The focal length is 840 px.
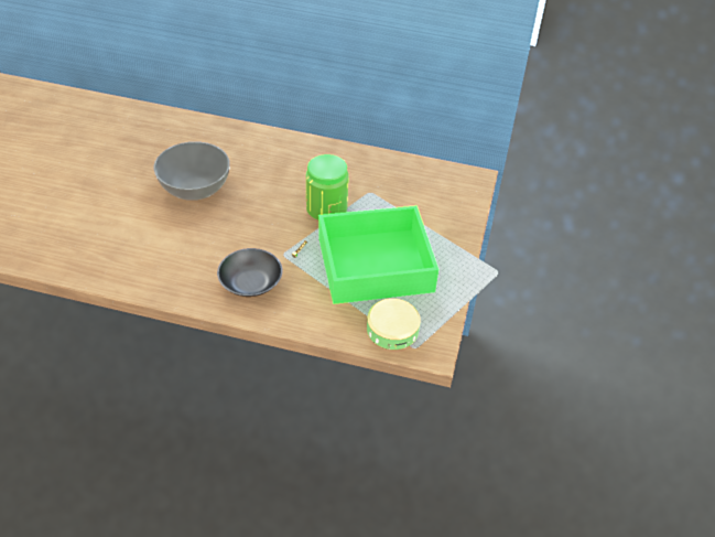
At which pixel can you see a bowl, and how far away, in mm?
[249, 271], 1438 mm

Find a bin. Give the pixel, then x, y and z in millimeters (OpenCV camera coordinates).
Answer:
(377, 253), at (35, -27, 1482)

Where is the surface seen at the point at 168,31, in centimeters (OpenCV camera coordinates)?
(-43.4, -54.2, 191.5)

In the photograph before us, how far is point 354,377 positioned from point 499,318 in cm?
48.2

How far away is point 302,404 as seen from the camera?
2215mm

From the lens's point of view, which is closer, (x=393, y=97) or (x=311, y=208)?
(x=311, y=208)

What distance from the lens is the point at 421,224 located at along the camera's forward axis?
4.788ft

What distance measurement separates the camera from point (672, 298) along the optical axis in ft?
8.29

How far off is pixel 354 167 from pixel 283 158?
0.14m

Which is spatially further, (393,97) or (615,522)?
(615,522)

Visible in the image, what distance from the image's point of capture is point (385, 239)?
4.939 feet

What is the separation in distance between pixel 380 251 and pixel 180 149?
439mm

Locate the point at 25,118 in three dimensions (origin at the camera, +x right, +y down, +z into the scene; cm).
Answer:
(-67.5, -30.5, 171.1)

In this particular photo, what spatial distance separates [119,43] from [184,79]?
0.556 ft

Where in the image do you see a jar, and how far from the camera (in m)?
(326,185), 1.471 m

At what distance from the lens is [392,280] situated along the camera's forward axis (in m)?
1.38

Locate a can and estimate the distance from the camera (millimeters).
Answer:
(393, 323), 1330 millimeters

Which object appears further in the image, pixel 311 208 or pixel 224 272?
pixel 311 208

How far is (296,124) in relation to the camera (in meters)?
2.01

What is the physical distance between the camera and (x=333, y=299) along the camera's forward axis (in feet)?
4.56

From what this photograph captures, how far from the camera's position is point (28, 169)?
1.60 m
